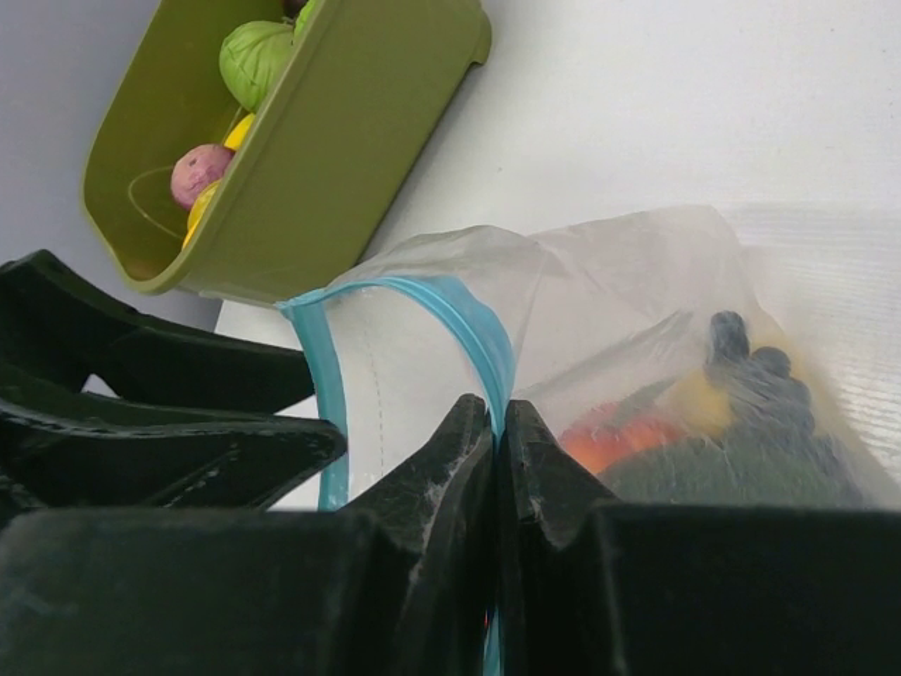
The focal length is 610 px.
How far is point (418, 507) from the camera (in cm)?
8.1
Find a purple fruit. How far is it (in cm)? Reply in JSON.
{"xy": [200, 168], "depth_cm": 58.7}
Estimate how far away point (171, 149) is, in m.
0.632
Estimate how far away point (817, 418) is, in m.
0.324
